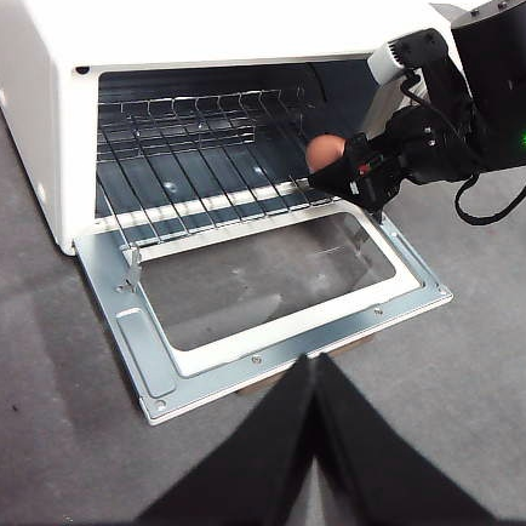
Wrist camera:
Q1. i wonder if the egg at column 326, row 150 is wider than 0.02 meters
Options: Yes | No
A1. Yes

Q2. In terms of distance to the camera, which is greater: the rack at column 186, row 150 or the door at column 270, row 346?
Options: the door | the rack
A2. the rack

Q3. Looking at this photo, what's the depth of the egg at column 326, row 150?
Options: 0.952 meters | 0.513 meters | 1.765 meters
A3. 0.513 meters

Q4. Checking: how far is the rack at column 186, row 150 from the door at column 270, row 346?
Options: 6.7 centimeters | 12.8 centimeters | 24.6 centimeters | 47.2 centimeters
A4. 24.6 centimeters

